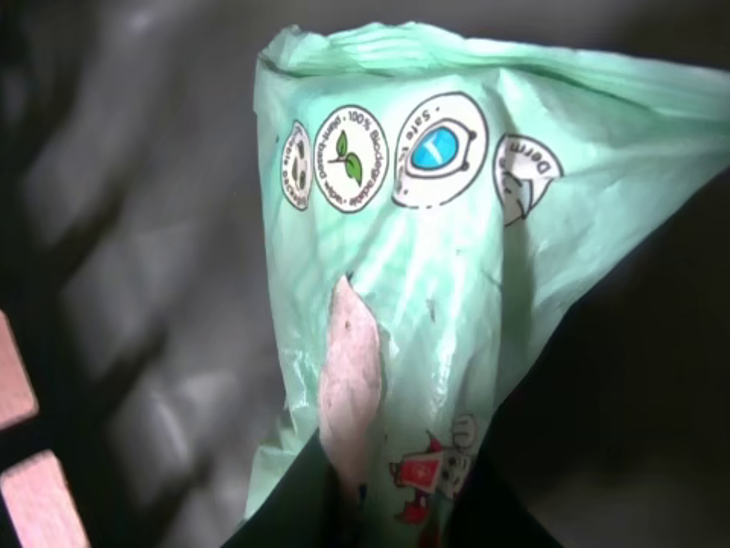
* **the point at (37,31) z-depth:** 0.114 m.
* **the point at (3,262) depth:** 0.117 m.
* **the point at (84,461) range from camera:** 0.121 m.
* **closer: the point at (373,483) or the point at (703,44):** The point at (373,483).
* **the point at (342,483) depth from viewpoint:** 0.066 m.
